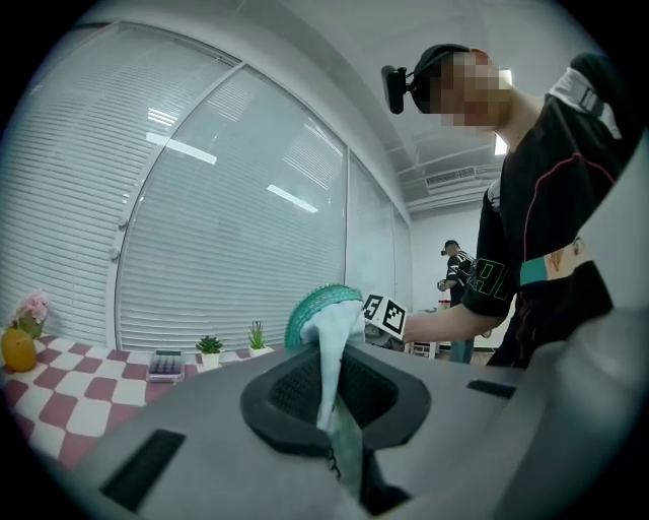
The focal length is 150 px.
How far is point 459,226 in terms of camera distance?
2344 millimetres

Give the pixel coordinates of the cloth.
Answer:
[321,325]

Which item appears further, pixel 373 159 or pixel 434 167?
pixel 434 167

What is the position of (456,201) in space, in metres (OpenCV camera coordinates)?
(2.288, -1.071, 2.138)

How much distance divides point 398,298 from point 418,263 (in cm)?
118.3

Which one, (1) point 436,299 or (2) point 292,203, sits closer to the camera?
(2) point 292,203

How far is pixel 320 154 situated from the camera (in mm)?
961

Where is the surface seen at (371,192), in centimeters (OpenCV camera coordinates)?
(47.7, -75.5, 154.6)

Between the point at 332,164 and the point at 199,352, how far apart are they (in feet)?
4.350

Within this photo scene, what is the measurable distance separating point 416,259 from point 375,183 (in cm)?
174.9

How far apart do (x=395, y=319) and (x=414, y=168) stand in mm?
3010

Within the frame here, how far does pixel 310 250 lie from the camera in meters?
0.827

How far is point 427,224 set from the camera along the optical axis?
107.52 inches

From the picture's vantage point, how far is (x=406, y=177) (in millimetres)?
2599

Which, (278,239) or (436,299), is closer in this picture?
(278,239)

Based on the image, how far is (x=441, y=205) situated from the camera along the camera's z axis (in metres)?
2.378

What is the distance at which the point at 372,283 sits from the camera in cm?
134.7

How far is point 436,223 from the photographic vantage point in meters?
2.624
